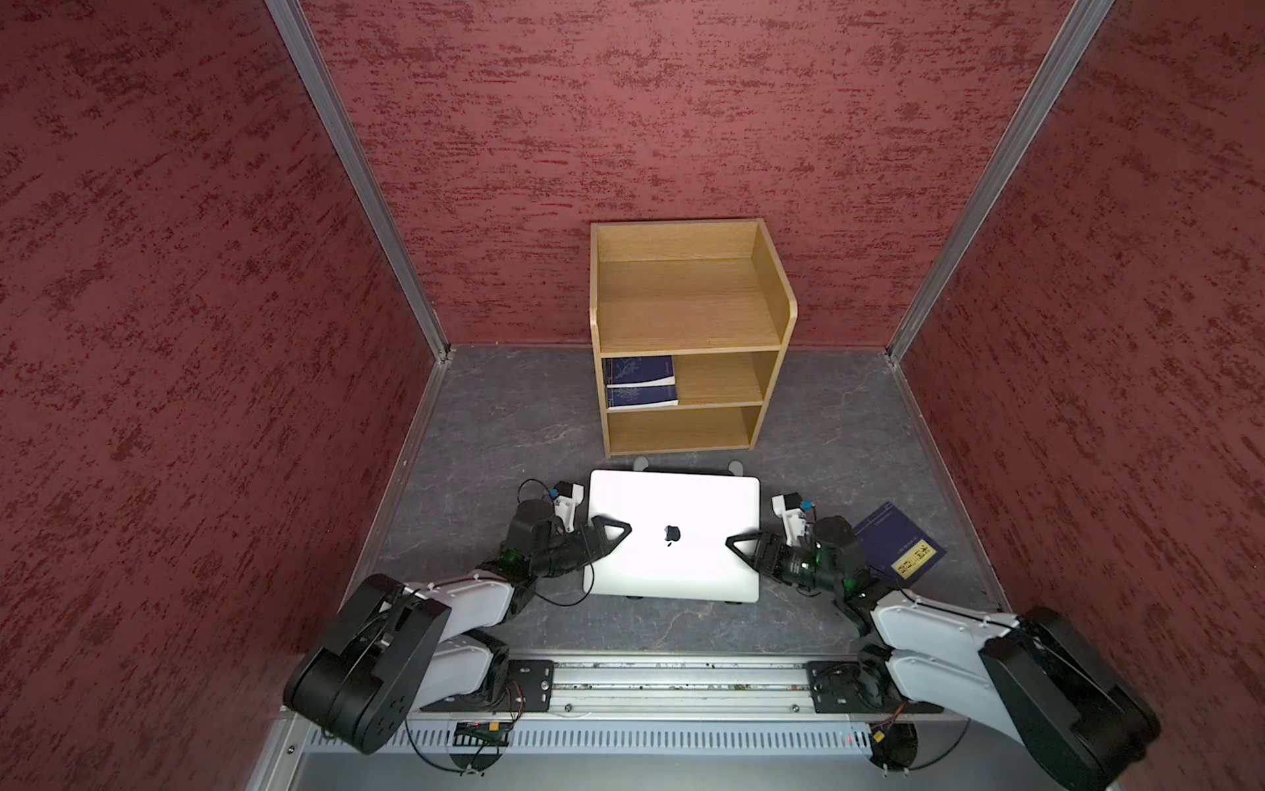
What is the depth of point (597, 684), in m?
0.767
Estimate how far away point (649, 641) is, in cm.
80.2
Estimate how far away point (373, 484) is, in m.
0.978
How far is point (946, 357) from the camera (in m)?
1.082
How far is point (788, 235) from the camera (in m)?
1.018
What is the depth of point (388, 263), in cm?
103.3
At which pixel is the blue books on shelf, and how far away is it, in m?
(630, 383), 0.904 m
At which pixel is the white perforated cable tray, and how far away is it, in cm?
(520, 736), 71.9 cm
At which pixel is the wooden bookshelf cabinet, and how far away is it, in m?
(692, 319), 0.830 m
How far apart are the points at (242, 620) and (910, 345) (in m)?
1.426
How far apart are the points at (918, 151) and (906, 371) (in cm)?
56.3
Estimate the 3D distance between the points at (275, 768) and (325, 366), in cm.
60.5
